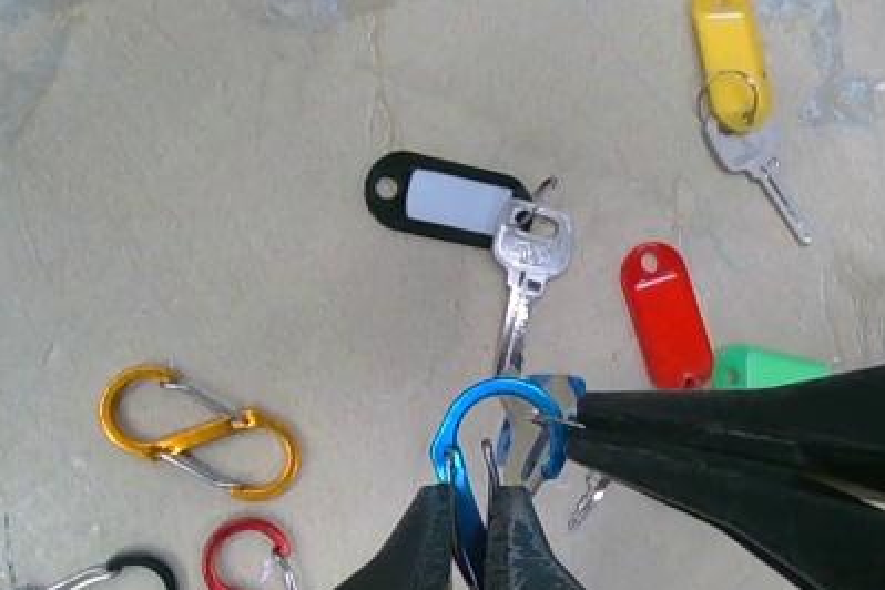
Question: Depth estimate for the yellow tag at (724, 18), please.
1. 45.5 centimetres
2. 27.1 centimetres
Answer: 2.

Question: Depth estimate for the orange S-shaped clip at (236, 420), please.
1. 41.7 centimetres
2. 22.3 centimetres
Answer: 2.

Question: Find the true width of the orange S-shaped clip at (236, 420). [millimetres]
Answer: 20 millimetres

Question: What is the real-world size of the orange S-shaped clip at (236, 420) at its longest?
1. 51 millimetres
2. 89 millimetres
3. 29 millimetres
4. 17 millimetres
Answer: 1.

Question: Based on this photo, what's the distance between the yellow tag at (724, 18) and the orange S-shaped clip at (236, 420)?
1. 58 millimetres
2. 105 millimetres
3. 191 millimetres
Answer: 3.

